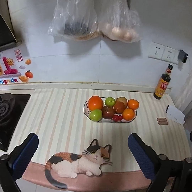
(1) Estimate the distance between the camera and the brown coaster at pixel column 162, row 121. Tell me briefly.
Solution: Close to 21.3 in.
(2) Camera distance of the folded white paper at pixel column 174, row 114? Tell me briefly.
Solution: Estimated at 21.9 in.
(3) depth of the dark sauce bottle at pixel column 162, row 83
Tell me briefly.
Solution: Estimated at 22.9 in.
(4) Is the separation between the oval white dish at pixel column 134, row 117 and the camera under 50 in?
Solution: Yes
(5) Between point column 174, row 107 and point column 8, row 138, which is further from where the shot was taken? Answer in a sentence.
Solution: I'd go with point column 174, row 107.
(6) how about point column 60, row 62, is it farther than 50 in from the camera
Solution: No
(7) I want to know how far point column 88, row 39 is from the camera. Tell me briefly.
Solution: Maybe 17.3 in.
